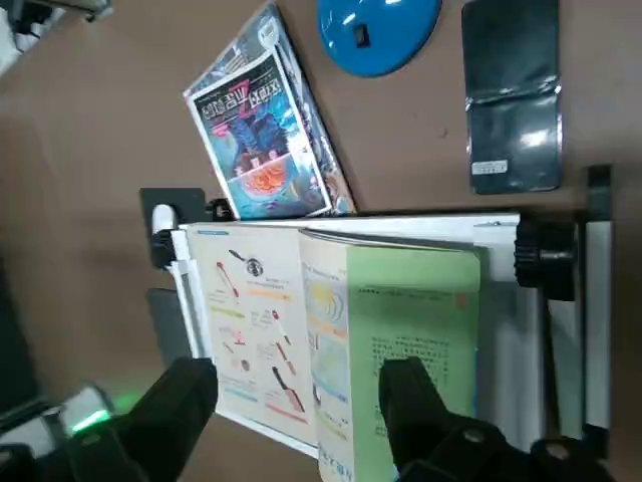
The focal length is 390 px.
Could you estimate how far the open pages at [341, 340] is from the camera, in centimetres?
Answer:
29.8 centimetres.
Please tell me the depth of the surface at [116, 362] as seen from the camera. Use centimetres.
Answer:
104.4 centimetres.
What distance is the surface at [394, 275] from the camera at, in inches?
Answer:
10.1 inches.
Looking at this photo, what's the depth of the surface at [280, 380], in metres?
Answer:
0.417 metres.
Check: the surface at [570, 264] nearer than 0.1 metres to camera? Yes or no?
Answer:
No.
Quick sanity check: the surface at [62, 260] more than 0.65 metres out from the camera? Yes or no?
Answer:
Yes.
